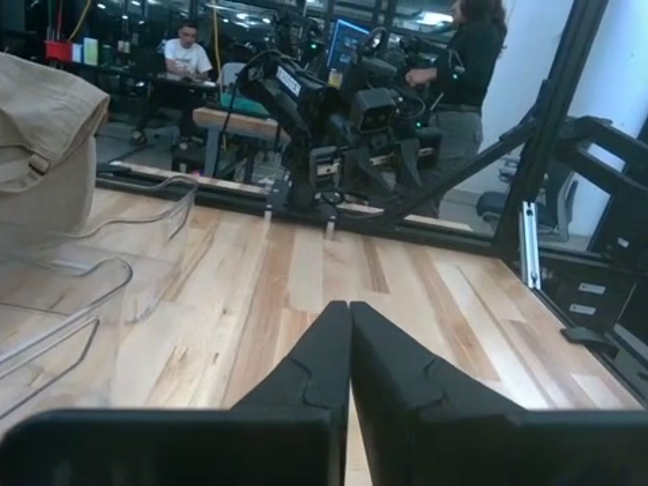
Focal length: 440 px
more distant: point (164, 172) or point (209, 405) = point (164, 172)
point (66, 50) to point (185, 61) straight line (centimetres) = 114.8
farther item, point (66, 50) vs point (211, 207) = point (66, 50)
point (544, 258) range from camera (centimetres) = 77.4
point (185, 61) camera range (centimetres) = 393.7
